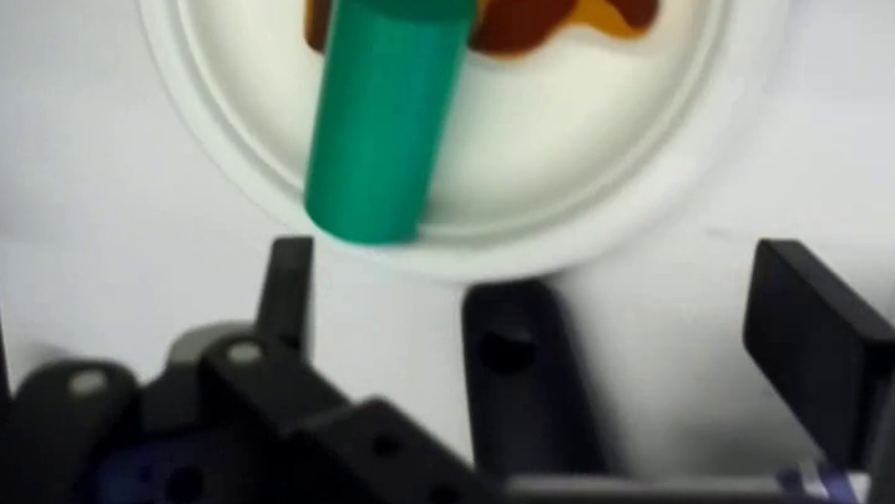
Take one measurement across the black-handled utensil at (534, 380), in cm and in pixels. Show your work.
Physical size ≈ 2.8 cm
Opposite edges: (467, 388), (581, 375)
Apparent size = √((581 − 467)² + (388 − 375)²) = 115 px
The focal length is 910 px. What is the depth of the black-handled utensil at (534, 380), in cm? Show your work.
Distance = focal length × physical size ÷ apparent size = 910 × 2.8 ÷ 115 = 22.2 cm
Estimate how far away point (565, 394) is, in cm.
22.5
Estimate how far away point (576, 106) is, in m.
0.219
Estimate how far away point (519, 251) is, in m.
0.218
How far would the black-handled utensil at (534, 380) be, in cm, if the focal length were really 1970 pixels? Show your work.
Distance = focal length × physical size ÷ apparent size = 1970 × 2.8 ÷ 115 = 48.0 cm
